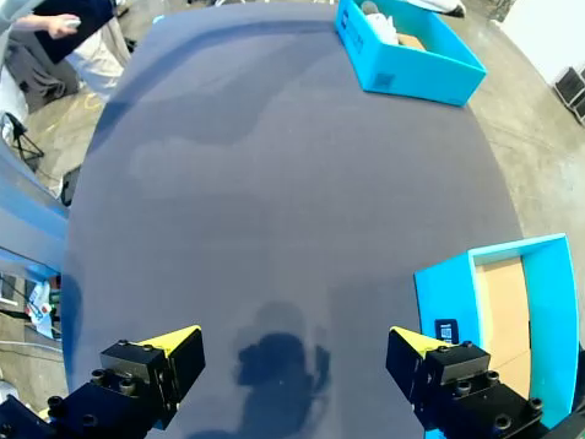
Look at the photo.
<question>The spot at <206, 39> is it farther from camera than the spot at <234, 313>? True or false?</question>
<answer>true</answer>
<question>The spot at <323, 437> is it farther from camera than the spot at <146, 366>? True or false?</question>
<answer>true</answer>
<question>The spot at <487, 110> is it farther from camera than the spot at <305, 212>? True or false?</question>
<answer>true</answer>
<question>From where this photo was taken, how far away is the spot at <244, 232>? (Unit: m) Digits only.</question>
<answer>0.390</answer>
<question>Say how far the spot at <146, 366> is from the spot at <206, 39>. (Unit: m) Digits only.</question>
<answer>0.813</answer>
